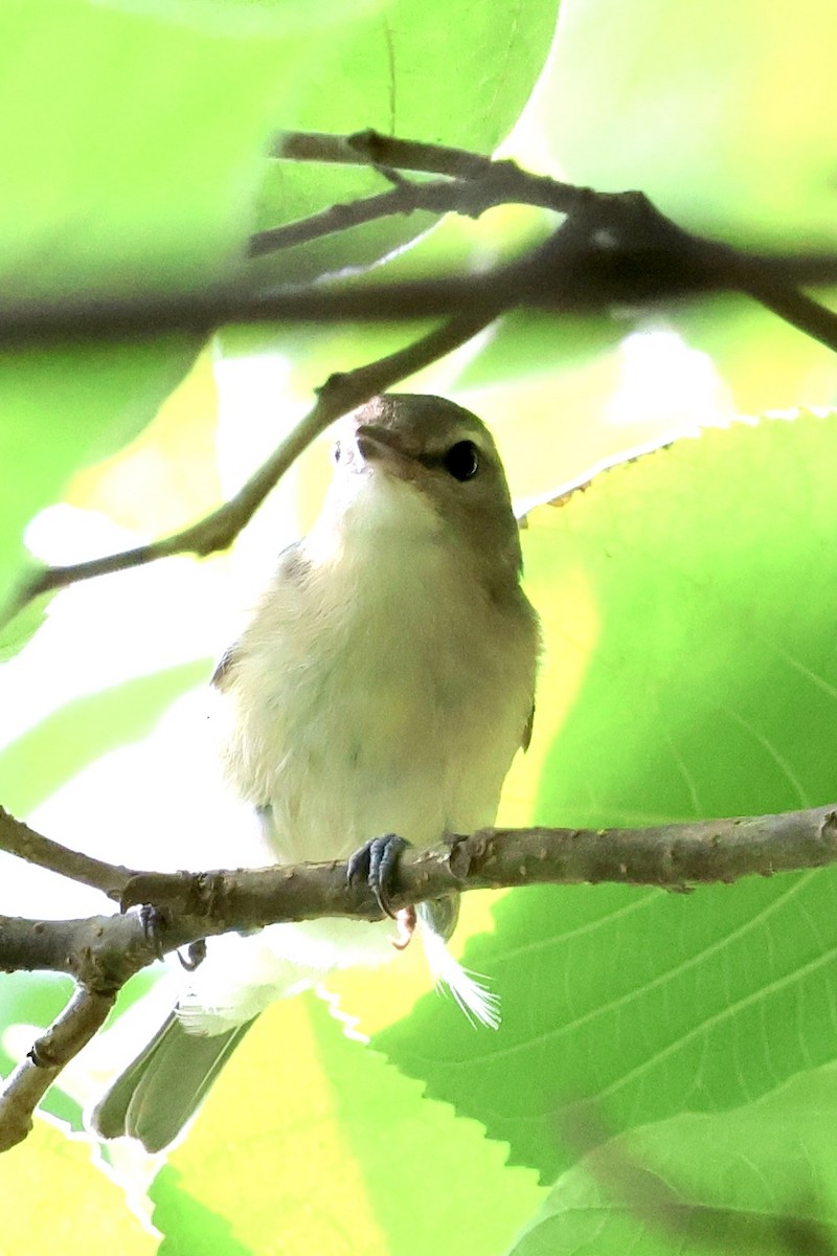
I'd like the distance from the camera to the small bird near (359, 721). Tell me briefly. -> Somewhere near 26.0 centimetres.
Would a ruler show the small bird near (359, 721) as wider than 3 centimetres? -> Yep
